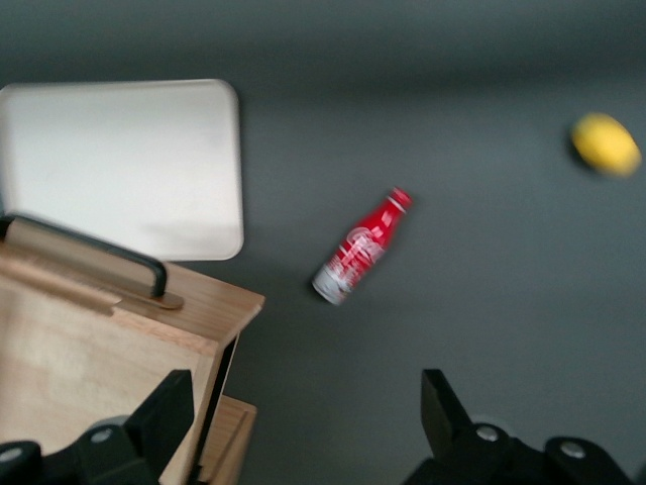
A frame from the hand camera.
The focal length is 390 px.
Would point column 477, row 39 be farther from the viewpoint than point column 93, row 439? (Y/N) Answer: Y
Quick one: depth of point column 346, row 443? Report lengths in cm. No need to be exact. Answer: 65 centimetres
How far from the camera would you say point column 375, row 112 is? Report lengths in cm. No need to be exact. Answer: 56 centimetres
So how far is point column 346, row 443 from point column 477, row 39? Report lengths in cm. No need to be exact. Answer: 65 centimetres
